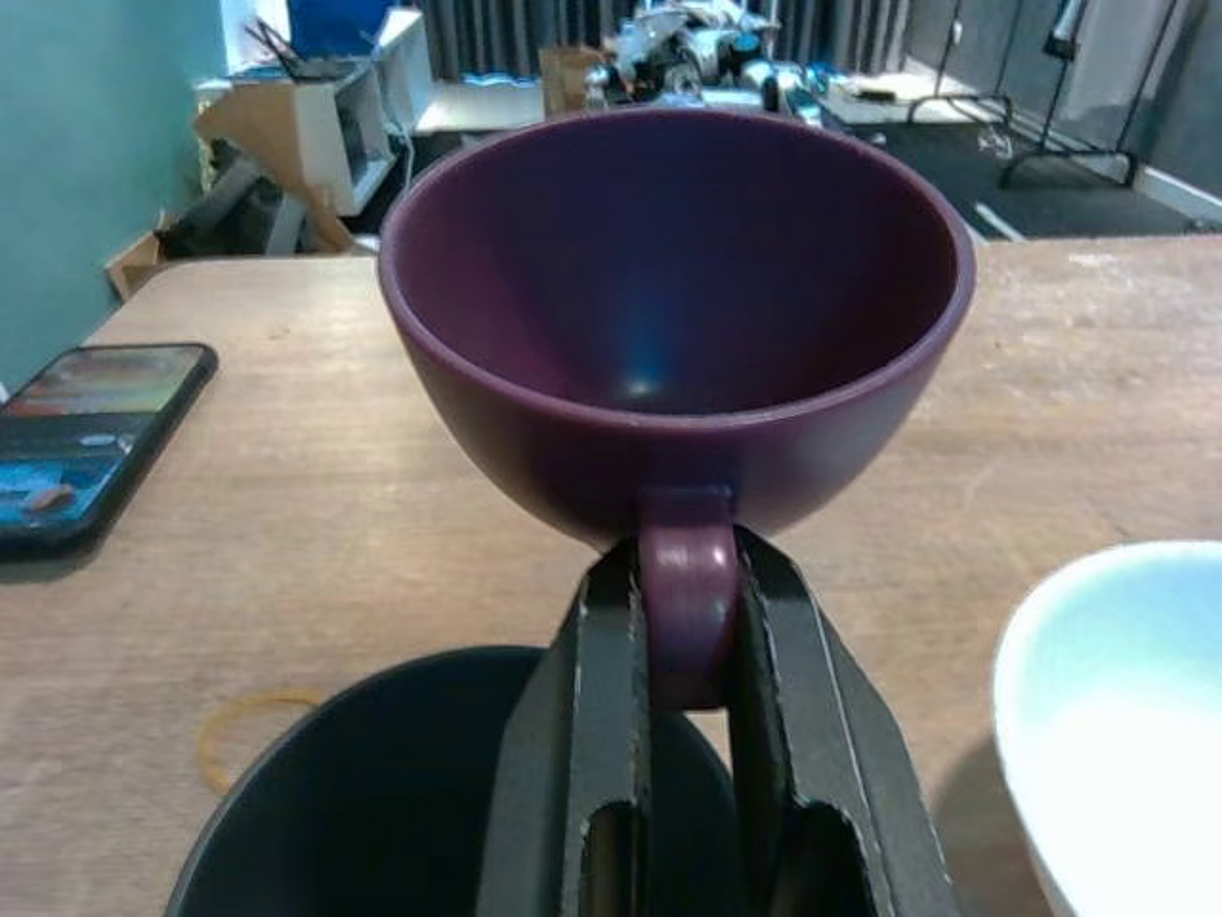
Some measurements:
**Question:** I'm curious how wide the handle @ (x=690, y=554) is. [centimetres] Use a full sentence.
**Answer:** In reality, the handle @ (x=690, y=554) is 1.1 cm wide.

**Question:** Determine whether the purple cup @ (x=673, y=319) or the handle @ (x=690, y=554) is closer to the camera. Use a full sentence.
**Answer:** Of the purple cup @ (x=673, y=319) and the handle @ (x=690, y=554), nearest the camera position is the handle.

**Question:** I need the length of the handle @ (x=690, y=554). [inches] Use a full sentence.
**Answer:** In the real world, the longest dimension of the handle @ (x=690, y=554) is about 1.0 in.

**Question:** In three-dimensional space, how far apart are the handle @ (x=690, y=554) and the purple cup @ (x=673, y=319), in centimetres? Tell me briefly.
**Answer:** Straight-line distance, the handle @ (x=690, y=554) to the purple cup @ (x=673, y=319): 9.0 cm.

